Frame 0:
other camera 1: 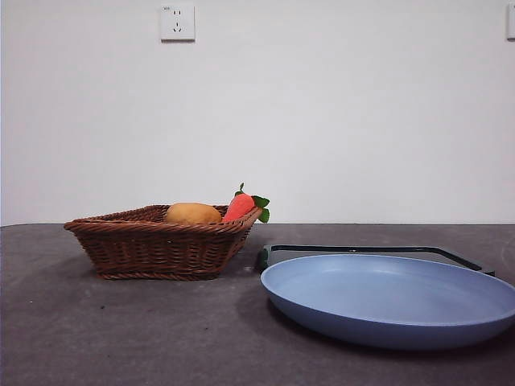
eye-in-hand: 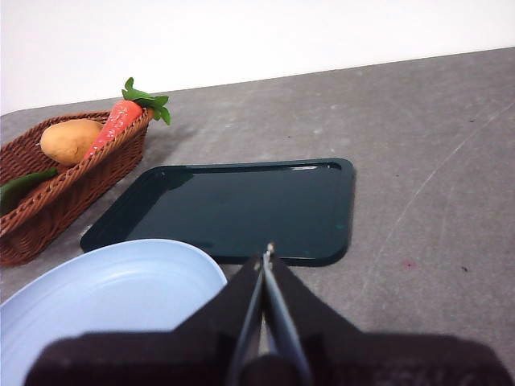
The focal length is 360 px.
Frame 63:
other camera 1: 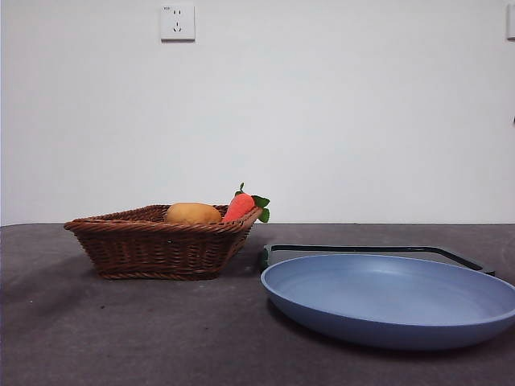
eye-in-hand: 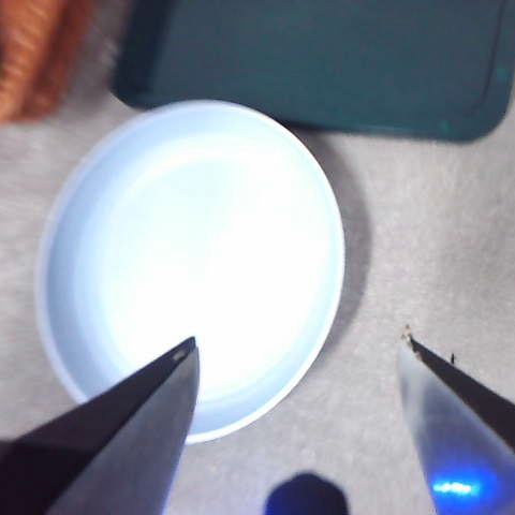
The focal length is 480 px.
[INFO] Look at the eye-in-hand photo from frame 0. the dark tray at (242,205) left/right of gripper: left
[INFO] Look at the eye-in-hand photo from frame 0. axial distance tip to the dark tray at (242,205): 22.8 cm
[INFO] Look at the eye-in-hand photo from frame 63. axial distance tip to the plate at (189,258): 17.4 cm
